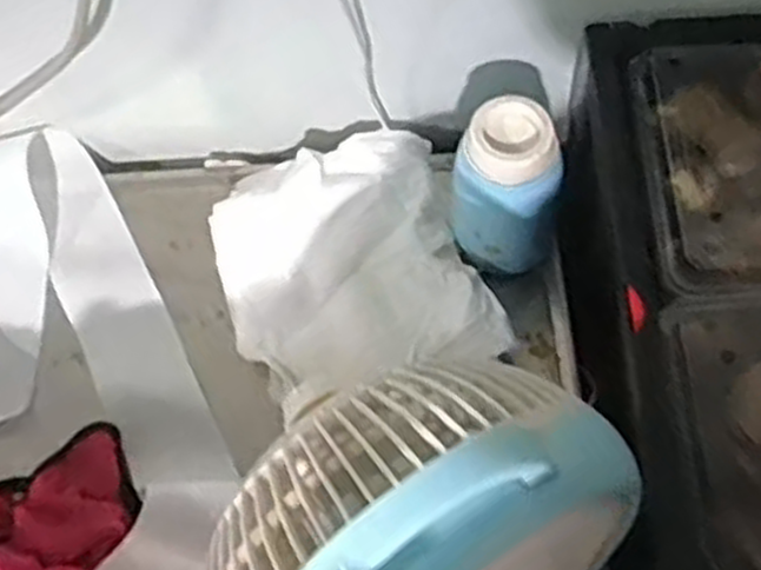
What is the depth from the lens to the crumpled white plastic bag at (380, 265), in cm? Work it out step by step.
Opposite edges: (238, 351), (487, 286)
True span parallel to the image plane ≈ 18.2 cm
Apparent span = √((487 − 238)² + (351 − 286)²) = 257 px
Focal length ≈ 930 px
Distance from the camera = focal length × true span ÷ apparent span = 930 × 18.2 ÷ 257 = 65.9 cm
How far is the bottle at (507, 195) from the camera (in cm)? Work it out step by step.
Opposite edges: (521, 95), (490, 272)
True span parallel to the image plane ≈ 12.0 cm
Apparent span = √((521 − 490)² + (272 − 95)²) = 180 px
Distance from the camera = focal length × true span ÷ apparent span = 930 × 12.0 ÷ 180 = 62.0 cm
